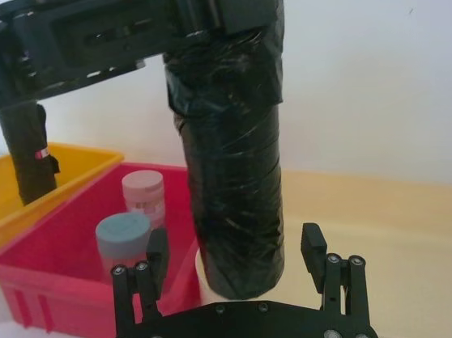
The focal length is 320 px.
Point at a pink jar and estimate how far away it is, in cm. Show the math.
Location: (142, 191)
Edges: (124, 199), (163, 197)
Size in the image = sqrt((163 - 124)**2 + (199 - 197)**2) = 39 px
Actual size ~ 4.6 cm
Depth = focal length * actual size / size in the image = 320 * 4.6 / 39 = 37.7 cm
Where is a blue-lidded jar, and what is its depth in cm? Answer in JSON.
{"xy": [123, 232], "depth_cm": 28.7}
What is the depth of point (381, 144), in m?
0.437
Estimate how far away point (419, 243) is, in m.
0.407
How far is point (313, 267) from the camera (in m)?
0.142
